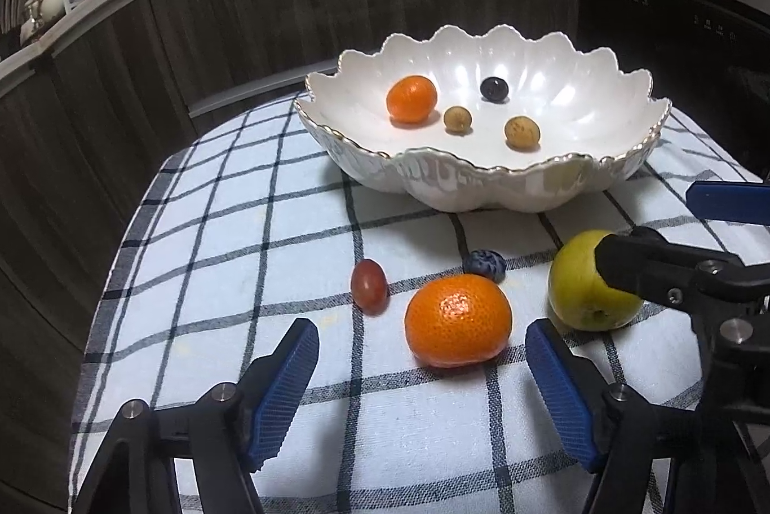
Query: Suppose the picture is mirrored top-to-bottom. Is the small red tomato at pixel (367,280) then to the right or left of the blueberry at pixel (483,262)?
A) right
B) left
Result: B) left
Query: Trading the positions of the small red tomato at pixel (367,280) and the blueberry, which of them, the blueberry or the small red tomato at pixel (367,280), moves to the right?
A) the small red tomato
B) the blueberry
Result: A) the small red tomato
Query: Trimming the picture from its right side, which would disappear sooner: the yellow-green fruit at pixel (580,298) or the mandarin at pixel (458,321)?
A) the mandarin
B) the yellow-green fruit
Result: B) the yellow-green fruit
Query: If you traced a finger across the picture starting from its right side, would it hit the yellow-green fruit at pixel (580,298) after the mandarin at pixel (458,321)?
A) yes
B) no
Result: B) no
